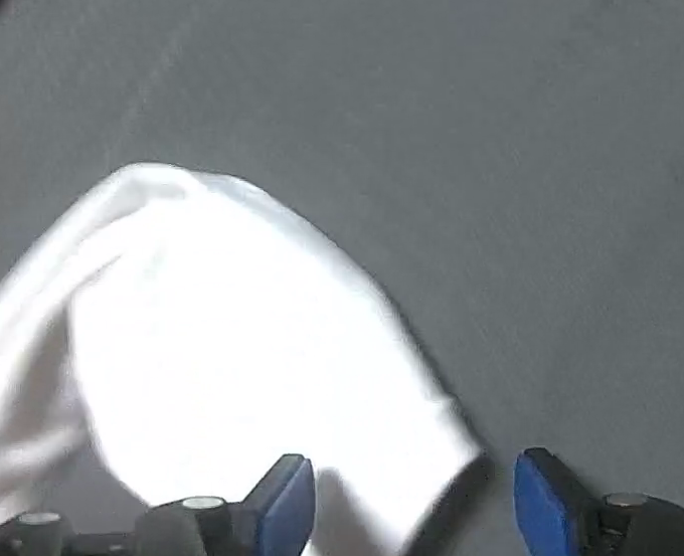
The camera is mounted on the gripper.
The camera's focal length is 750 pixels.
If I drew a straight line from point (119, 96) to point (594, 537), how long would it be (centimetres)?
Around 28.8cm, point to point.

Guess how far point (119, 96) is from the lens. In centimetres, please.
32.0cm or so.

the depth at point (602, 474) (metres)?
Looks like 0.133m.

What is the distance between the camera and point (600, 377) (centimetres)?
Maybe 14.1cm.

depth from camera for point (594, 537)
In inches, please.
That's 3.7in.

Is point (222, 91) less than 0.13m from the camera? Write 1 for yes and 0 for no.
0

